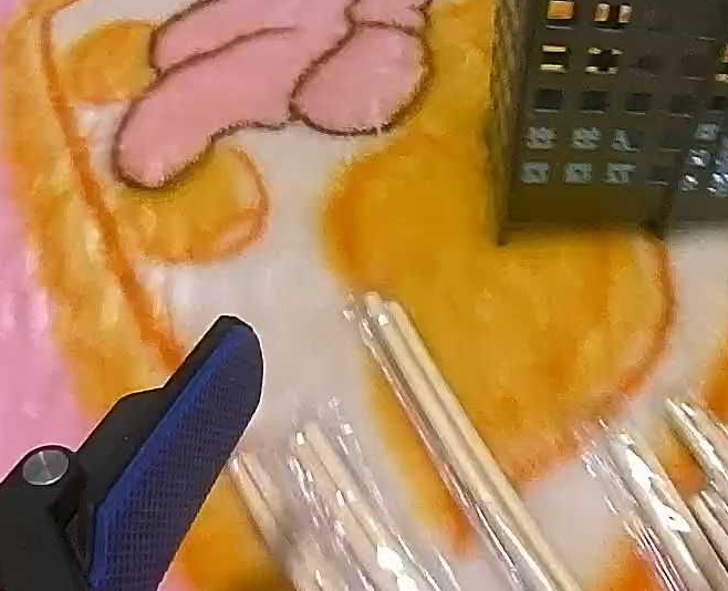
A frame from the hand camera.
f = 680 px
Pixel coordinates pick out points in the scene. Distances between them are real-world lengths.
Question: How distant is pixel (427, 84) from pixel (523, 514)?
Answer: about 0.189 meters

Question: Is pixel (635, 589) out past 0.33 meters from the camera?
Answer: no

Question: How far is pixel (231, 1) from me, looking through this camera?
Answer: about 0.336 meters

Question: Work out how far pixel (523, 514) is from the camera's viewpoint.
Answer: about 0.170 meters

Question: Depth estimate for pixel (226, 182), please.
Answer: about 0.252 meters

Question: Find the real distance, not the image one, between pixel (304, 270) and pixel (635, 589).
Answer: about 0.139 meters

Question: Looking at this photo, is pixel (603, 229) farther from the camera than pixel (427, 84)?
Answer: no

